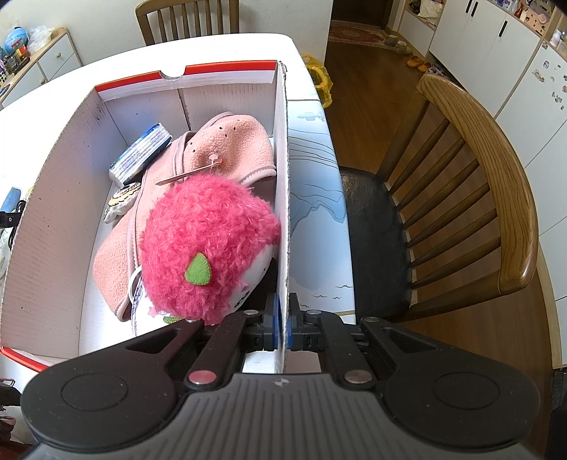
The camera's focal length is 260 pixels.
- How far away does point (349, 19) sit from the point where this was shot (millimetres)? Use a full sentence.
- The camera depth at point (349, 19) is 2064 mm.
- Point (127, 99) or point (438, 321), which one's closer? Use a full sentence.
- In the comparison between point (438, 321) and point (127, 99), the closer to the camera is point (127, 99).
- Give the depth of point (335, 361) relative to the camera. In millimetres, please. Use a full sentence.
- From the lens, point (335, 361) is about 62 mm away.
- Please report the distance between the lens and point (147, 205). In millimetres, please. Use a full sentence.
- The photo places point (147, 205) at a depth of 199 mm.
- How far do you reckon point (188, 159) is from point (392, 237) (millimetres)? Use a full sentence.
- A string stretched from point (188, 159) to point (392, 237) would measure 541 mm.
- What's the distance from my viewpoint to point (188, 159) (millimetres)? Use a full sentence.
- The distance from the camera to point (188, 159) is 198 mm.
- What is the depth value of point (392, 237) (millimetres)? Use a full sentence.
- Point (392, 237) lies at roughly 609 mm from the camera.
- How long would a straight line from point (127, 99) to point (147, 205) be (millimetres)? Use a full sentence.
- The distance of point (127, 99) from point (147, 205) is about 142 mm.
